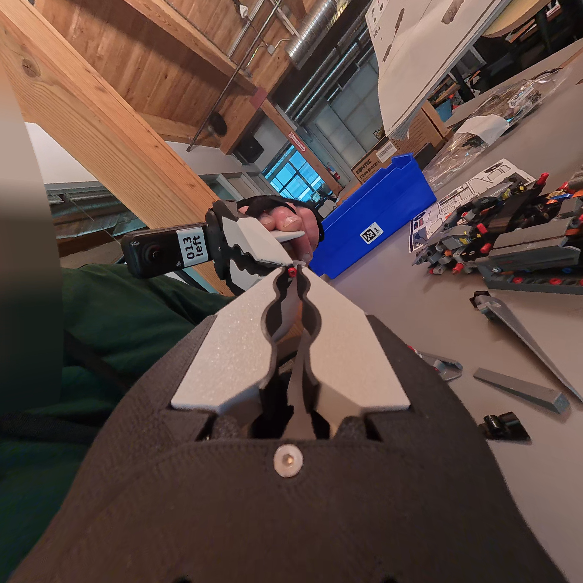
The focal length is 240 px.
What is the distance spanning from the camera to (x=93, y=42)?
7.699ft

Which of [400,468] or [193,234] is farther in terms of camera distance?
[193,234]

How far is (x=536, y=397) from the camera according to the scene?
0.133m

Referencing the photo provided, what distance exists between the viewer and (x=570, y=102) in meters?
0.373

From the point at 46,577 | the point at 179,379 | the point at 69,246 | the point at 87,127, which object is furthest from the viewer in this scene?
the point at 69,246

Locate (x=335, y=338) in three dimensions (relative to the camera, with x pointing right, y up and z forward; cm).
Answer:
(1.5, -1.6, 8.4)

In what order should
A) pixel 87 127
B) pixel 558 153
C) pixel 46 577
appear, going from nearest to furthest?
pixel 46 577 → pixel 558 153 → pixel 87 127

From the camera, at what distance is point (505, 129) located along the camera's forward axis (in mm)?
444

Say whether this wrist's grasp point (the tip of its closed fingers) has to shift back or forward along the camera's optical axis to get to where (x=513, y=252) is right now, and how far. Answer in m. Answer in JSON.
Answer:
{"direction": "forward", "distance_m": 0.023}

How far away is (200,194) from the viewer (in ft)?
2.514

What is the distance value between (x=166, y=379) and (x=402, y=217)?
0.530m

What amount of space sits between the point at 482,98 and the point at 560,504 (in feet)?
4.025

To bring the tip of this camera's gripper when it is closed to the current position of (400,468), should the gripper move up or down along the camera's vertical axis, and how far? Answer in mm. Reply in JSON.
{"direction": "down", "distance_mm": 50}

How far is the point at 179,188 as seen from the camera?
709 mm

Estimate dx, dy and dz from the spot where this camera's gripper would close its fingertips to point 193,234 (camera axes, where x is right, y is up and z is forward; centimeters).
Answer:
(-10.6, 4.6, 11.0)

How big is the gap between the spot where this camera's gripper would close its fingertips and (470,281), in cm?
20.4

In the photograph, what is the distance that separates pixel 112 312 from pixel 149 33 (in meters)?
3.906

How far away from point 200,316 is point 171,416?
16.48 inches

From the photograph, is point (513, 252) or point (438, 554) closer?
point (438, 554)

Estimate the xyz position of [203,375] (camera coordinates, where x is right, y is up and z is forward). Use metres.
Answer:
(-0.026, -0.024, 0.071)

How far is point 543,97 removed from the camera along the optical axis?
42.6 centimetres

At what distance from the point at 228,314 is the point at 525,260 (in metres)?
0.211

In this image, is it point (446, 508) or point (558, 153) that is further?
point (558, 153)

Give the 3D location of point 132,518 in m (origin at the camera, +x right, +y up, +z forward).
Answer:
(-0.027, -0.039, 0.042)

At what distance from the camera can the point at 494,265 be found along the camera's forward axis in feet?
0.655

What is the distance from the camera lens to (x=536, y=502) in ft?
0.367

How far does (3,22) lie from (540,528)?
47.52 inches
